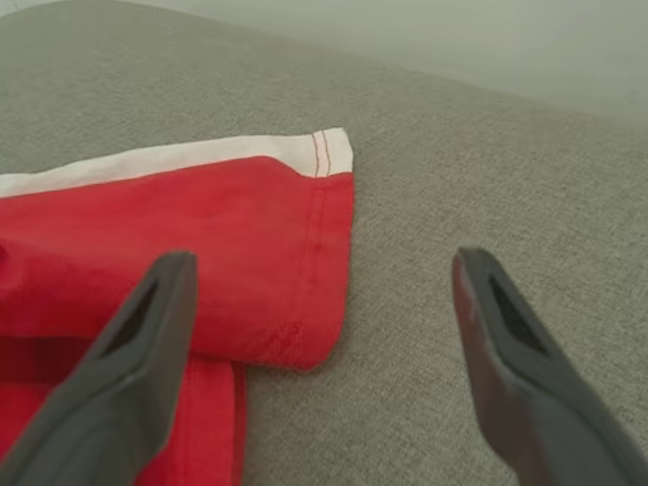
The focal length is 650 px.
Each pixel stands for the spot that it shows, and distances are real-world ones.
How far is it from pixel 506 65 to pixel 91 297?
0.379 metres

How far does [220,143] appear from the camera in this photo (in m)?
0.279

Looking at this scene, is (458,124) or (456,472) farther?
(458,124)

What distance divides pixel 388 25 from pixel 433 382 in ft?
1.250

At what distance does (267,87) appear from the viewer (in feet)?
1.090

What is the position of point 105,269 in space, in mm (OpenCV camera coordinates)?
(-55, 7, 166)

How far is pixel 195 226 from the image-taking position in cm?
21.8

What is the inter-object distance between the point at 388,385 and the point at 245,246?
0.064 meters

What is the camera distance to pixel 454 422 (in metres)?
0.178

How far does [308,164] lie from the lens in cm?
26.4

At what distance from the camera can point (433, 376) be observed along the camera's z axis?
0.619ft

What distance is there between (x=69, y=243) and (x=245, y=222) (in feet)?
0.202

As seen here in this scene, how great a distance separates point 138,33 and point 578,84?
0.978 feet

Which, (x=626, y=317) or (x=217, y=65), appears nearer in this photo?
(x=626, y=317)

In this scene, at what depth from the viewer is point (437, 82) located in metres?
0.334

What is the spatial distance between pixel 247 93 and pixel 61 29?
0.190 meters

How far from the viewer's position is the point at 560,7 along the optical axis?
40.5cm

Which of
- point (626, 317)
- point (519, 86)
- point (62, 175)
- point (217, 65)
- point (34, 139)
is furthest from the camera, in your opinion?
point (519, 86)

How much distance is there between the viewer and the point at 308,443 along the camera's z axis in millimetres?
179

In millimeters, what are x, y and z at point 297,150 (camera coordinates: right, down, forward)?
(-11, -39, 271)

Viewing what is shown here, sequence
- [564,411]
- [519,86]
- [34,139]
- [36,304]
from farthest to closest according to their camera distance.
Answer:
[519,86], [34,139], [36,304], [564,411]

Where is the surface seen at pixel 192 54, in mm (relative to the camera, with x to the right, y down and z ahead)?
(-77, -111, 375)

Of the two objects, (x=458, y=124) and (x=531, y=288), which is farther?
(x=458, y=124)
